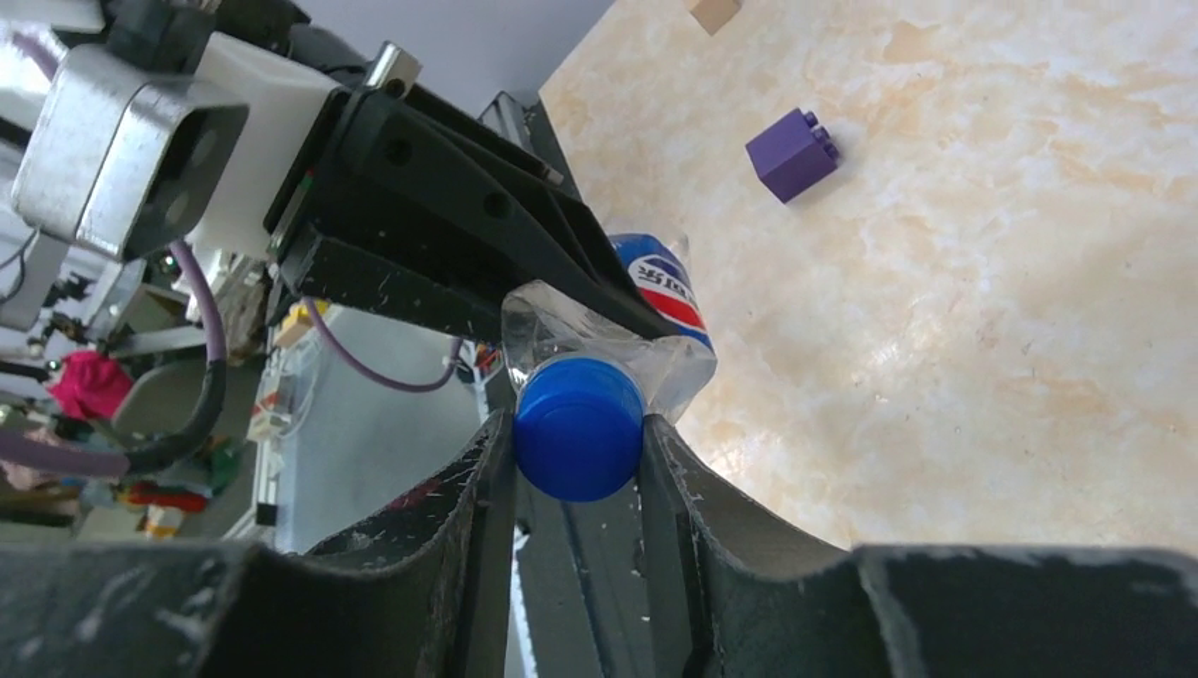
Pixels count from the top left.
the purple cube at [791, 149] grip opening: 0.045 metres
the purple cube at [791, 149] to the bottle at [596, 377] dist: 0.273 metres
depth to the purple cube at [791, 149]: 0.355 metres
